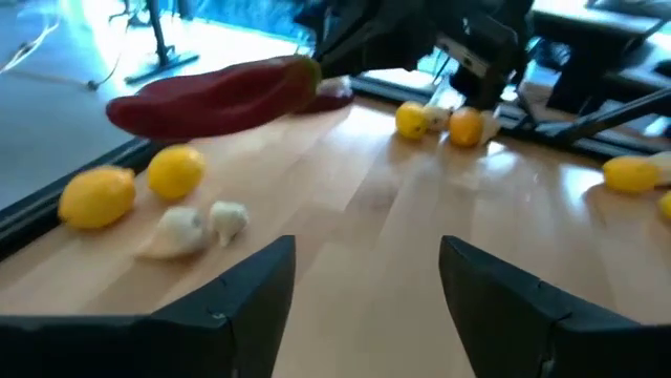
**Question:** Find the depth of the small white garlic bulb at [229, 218].
**Answer:** 32.7 cm.

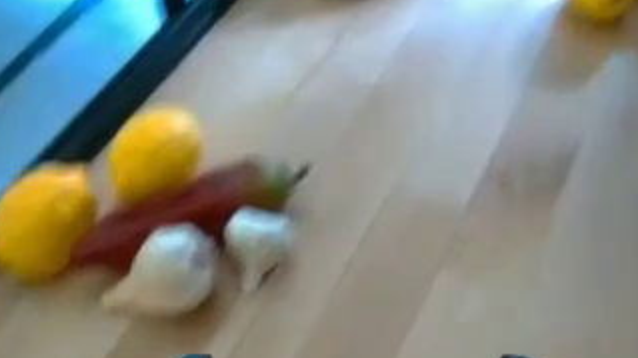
**Question:** Find the depth of the pepper at [257, 183].
**Answer:** 36.6 cm.

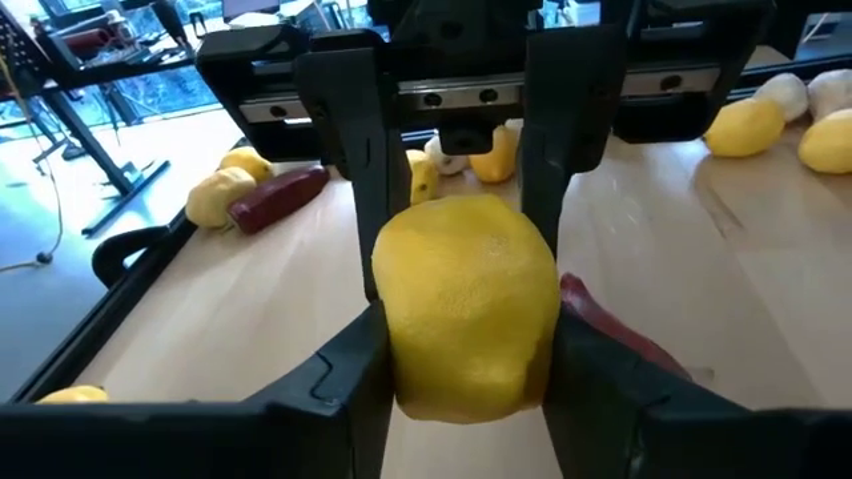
**Question:** Find the depth of the lemon at [462, 258].
**Answer:** 8.7 cm.

